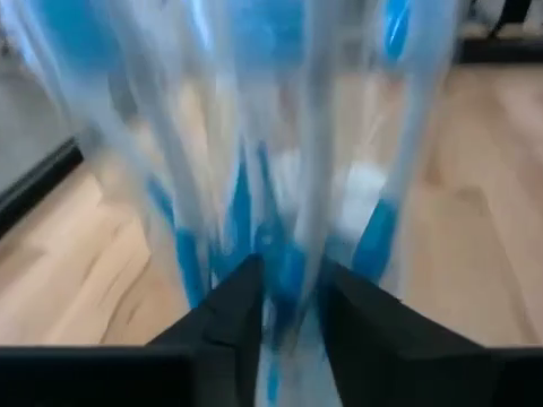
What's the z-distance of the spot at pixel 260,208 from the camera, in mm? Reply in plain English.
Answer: It's roughly 111mm from the lens.
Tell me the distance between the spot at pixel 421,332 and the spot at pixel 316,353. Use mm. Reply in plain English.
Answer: Just about 53mm.
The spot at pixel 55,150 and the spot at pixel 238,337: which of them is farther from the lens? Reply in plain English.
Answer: It would be the spot at pixel 55,150.
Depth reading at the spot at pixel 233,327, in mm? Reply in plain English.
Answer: The camera is 64mm from the spot at pixel 233,327.
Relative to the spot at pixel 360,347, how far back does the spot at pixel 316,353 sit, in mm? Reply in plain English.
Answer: Roughly 40mm.
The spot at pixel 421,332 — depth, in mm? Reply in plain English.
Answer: About 64mm from the camera.
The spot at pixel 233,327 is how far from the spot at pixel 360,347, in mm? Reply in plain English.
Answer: I get 25mm.
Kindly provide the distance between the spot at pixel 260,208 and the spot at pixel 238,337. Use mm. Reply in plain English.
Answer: ~54mm
